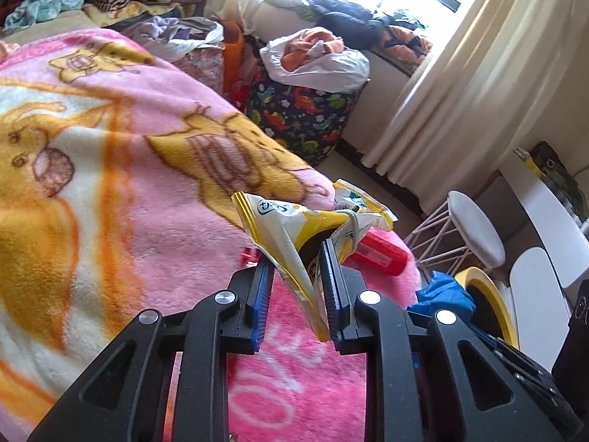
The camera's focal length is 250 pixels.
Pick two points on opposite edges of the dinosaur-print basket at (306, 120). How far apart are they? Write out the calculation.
Actual size ~ 49.9 cm
Opposite edges: (248, 100), (344, 127)
Apparent size = sqrt((344 - 248)**2 + (127 - 100)**2) = 100 px
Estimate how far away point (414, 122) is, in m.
1.130
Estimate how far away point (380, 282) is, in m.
0.264
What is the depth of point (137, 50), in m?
0.414
